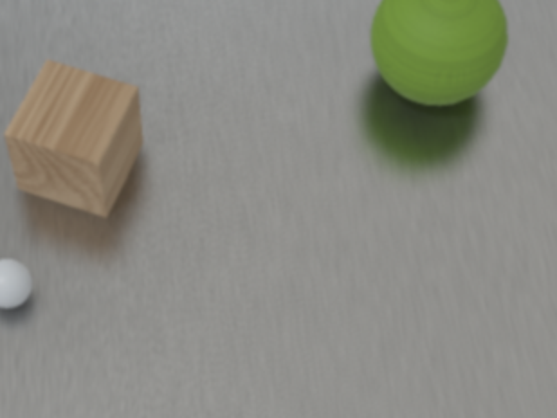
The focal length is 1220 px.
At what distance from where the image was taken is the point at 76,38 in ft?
2.136

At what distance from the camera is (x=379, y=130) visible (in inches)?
24.68

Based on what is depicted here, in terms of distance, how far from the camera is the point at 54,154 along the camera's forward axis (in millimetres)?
558

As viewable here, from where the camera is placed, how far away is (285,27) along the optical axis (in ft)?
2.169

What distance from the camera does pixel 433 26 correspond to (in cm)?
58.8

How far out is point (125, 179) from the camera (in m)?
0.603

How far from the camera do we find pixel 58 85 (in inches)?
22.61
